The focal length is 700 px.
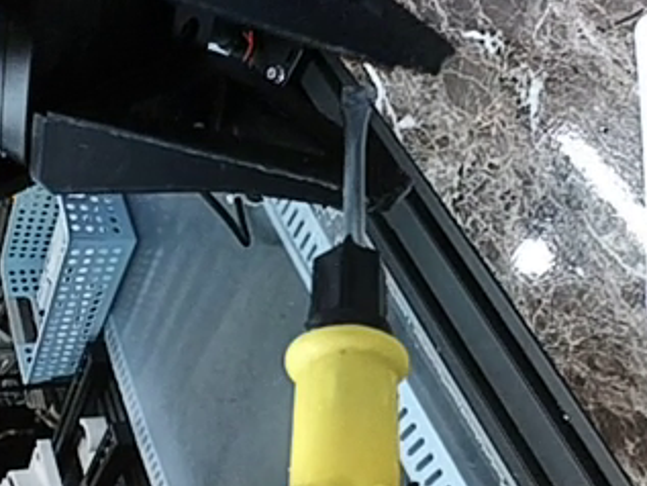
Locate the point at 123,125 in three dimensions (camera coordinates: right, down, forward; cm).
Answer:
(-4.3, -2.4, 14.3)

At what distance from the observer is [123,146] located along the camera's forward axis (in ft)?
0.47

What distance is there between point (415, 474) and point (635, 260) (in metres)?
0.19

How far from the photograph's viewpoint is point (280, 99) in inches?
6.62

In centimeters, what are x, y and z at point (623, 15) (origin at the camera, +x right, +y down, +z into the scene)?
(13.8, -10.3, 28.9)

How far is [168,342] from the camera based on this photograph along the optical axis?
671mm

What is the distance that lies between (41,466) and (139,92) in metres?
0.94

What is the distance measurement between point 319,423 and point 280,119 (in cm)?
8.5

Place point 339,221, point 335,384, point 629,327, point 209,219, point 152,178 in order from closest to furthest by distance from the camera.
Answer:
1. point 335,384
2. point 152,178
3. point 629,327
4. point 339,221
5. point 209,219

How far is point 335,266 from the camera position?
0.382ft

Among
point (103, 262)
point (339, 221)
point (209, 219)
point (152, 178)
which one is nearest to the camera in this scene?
point (152, 178)

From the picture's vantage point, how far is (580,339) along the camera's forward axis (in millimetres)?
314

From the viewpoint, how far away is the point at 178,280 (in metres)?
0.65

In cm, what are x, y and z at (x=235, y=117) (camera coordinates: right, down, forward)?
(-2.2, -3.1, 16.9)

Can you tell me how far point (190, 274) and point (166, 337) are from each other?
0.276ft

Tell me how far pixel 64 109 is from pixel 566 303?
0.25 m

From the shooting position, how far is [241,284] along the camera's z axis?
554 mm

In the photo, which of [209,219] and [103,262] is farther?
[103,262]

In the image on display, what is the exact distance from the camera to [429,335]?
1.292ft

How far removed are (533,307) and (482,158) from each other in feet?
0.27

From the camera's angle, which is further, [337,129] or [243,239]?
[243,239]

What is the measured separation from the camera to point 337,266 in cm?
11.6

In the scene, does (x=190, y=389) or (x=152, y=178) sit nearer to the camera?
(x=152, y=178)
